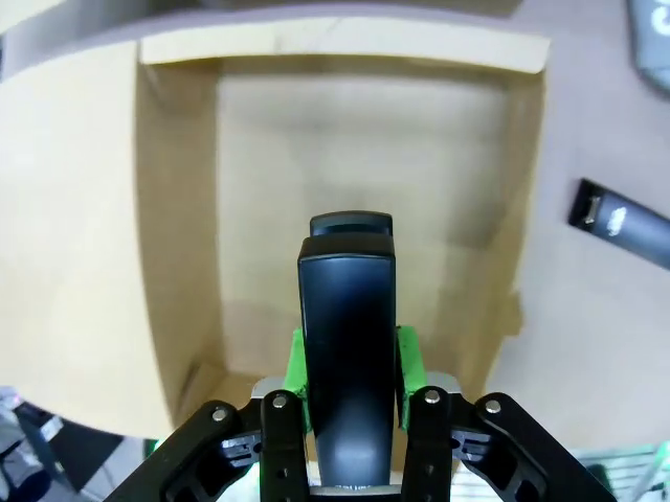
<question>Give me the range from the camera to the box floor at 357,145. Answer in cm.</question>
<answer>It's 22.3 centimetres away.</answer>
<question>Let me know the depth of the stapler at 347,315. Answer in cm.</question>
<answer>I'd say 10.6 centimetres.</answer>
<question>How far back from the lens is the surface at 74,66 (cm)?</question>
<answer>I'd say 14.9 centimetres.</answer>
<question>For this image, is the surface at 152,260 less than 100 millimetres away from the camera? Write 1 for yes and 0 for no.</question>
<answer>0</answer>
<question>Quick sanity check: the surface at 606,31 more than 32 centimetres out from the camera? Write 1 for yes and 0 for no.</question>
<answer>0</answer>
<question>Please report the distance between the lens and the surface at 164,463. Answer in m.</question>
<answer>0.084 metres from the camera.</answer>
